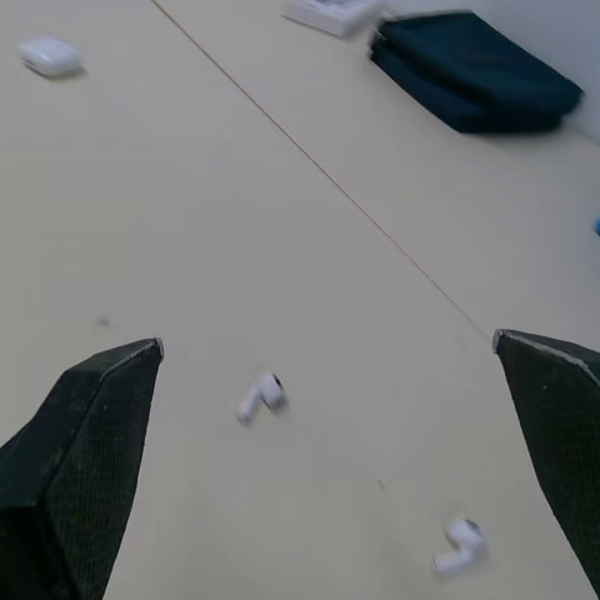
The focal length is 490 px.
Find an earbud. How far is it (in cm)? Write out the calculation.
Position in the image: (469, 543)
Edges: (451, 575), (473, 522)
Size in the image = sqrt((473 - 451)^2 + (575 - 522)^2) = 57 px
True size: about 2.5 cm
Distance = focal length * true size / size in the image = 490 * 2.5 / 57 = 21.5 cm
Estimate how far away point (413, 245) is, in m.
0.382
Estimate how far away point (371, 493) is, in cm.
23.3
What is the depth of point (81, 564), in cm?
6.5
